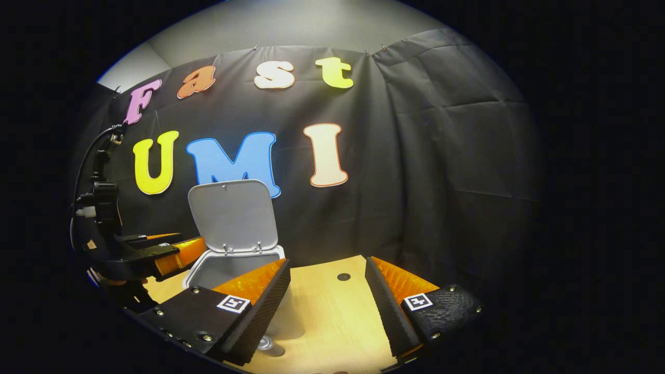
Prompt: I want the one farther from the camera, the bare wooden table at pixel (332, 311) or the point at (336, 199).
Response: the point at (336, 199)

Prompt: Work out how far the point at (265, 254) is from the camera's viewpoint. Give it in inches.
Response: 14.2 inches

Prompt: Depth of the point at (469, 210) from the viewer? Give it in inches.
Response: 19.7 inches

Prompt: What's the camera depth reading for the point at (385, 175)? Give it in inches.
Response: 29.7 inches

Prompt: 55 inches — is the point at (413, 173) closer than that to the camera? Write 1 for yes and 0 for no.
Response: 1

